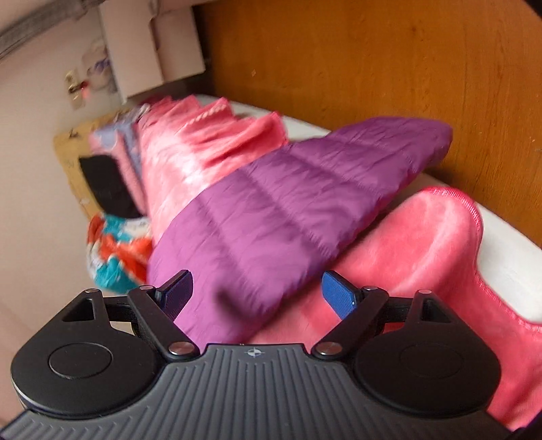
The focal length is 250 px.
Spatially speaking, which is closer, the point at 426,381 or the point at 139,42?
the point at 426,381

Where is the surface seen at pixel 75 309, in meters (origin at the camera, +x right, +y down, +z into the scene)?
(-0.070, 0.032, 0.067)

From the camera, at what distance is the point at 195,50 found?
2.753 feet

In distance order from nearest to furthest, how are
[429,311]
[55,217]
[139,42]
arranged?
[429,311], [139,42], [55,217]

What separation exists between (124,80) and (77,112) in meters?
0.545

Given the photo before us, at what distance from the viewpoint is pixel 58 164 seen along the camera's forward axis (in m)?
1.065

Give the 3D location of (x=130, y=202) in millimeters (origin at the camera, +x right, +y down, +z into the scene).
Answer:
(-636, -91, 1027)

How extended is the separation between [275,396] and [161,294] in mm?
70

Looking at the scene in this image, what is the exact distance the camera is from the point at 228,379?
0.162ft

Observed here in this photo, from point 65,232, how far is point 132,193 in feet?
2.651

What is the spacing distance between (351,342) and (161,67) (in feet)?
3.592

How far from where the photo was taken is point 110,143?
890mm

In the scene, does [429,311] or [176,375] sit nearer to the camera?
[176,375]

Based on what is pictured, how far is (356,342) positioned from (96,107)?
1.542 m

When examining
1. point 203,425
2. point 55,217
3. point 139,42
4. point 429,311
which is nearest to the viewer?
point 203,425

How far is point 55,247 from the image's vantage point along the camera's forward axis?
1.254m

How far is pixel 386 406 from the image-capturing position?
39 millimetres

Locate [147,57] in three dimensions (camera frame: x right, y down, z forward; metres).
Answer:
(-0.478, -0.651, 0.747)

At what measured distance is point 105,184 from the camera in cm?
101.1

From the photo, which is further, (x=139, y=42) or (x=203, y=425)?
(x=139, y=42)

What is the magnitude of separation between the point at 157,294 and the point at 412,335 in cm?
9.6

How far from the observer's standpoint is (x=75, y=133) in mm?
1019

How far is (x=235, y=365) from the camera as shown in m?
0.054
